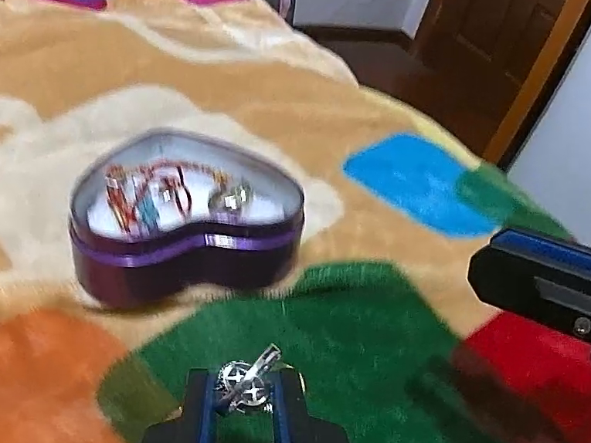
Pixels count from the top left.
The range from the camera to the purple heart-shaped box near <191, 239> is 18.0 cm.
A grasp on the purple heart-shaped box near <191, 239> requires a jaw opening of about 9.7 cm.
